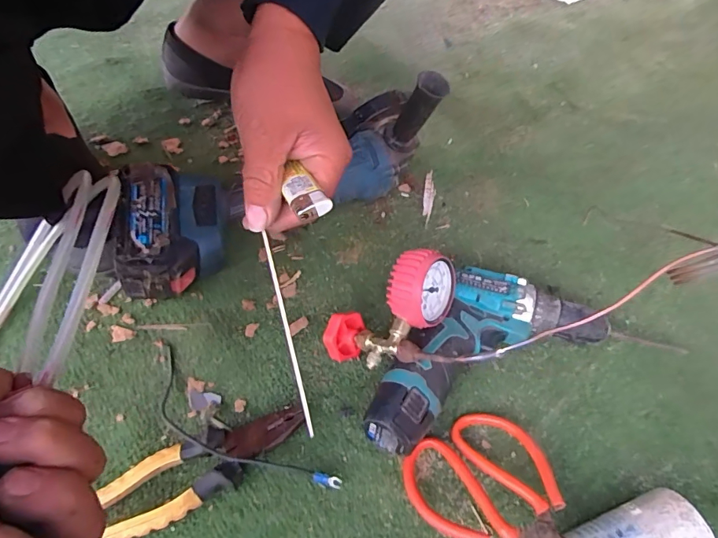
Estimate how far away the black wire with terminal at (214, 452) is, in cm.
35.5
